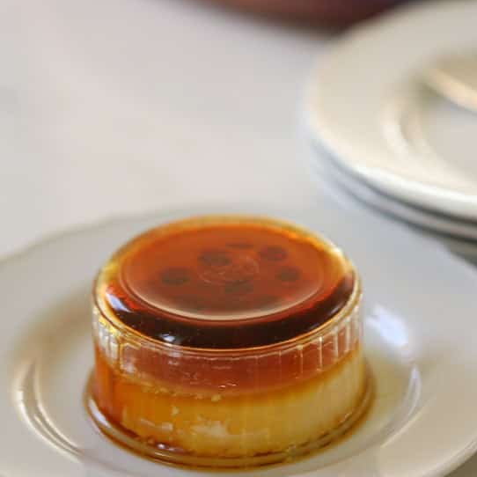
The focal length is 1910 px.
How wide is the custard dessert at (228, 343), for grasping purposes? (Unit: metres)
0.076
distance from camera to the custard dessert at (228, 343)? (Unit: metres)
0.535
